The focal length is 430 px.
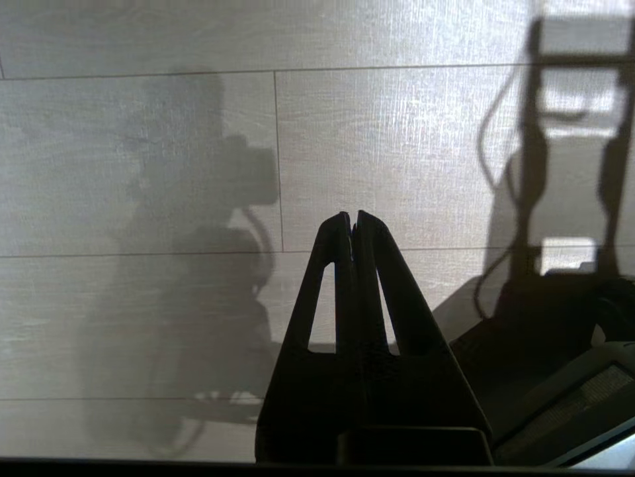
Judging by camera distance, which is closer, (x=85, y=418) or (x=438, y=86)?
(x=438, y=86)

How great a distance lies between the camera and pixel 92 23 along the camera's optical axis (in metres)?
0.43

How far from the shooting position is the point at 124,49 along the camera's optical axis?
0.44m

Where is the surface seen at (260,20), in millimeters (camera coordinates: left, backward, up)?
(57, -430, 217)

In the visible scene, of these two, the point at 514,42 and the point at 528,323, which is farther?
the point at 528,323

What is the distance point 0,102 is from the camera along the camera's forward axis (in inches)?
17.99

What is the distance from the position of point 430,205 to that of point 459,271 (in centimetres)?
8.6

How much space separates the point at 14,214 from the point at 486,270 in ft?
1.80

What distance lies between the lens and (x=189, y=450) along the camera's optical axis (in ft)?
1.90

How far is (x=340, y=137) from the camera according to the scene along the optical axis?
1.511ft

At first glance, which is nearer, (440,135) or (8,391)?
(440,135)

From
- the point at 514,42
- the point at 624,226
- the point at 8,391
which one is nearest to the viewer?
the point at 514,42

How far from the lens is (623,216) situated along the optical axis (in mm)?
480

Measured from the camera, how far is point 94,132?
0.46 meters

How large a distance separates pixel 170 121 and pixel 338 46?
0.19 metres

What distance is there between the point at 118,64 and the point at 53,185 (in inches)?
6.12

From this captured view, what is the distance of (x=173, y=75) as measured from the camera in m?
0.45

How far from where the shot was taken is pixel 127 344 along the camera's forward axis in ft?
1.75

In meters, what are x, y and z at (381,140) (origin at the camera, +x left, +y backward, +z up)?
(-0.068, -0.460, 0.105)

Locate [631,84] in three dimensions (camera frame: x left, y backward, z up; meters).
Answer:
(-0.320, -0.441, 0.157)

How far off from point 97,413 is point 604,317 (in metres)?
0.62

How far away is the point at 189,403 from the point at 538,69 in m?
0.56

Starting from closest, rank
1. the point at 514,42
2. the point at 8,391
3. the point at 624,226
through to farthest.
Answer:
1. the point at 514,42
2. the point at 624,226
3. the point at 8,391
